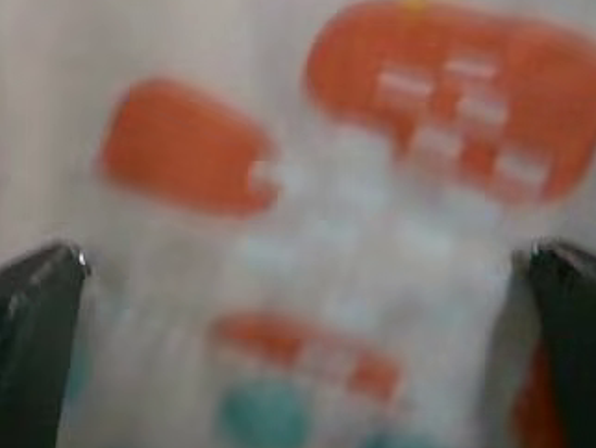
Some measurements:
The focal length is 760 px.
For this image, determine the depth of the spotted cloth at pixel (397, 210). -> 11 cm
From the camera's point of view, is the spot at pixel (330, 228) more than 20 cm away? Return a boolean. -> false
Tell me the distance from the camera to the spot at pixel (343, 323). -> 11 cm
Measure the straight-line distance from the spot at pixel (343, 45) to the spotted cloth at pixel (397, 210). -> 3 cm
